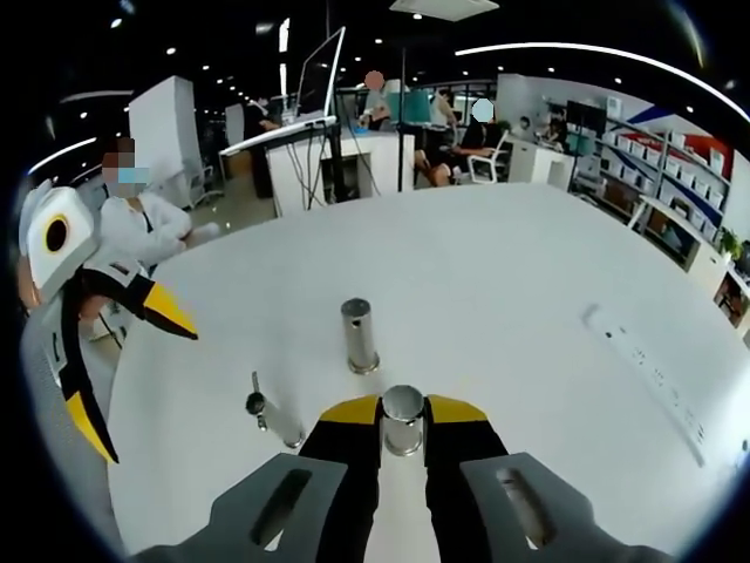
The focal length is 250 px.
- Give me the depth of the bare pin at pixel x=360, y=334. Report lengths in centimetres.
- 16.3 centimetres, roughly.
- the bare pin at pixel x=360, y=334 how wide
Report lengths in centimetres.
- The bare pin at pixel x=360, y=334: about 1.9 centimetres.
